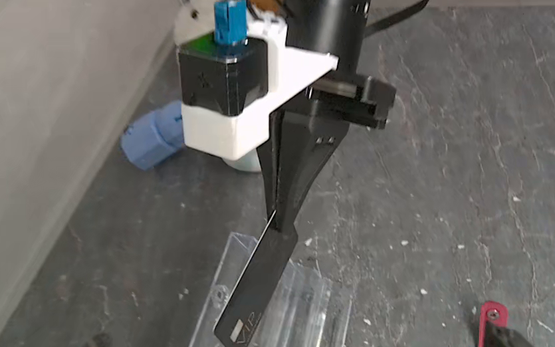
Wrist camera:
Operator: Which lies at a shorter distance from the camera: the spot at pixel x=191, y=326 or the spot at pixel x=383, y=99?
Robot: The spot at pixel x=383, y=99.
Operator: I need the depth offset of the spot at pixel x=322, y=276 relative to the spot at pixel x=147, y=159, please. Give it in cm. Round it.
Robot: -11 centimetres.
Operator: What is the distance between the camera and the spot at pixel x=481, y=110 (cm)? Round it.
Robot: 54 centimetres.
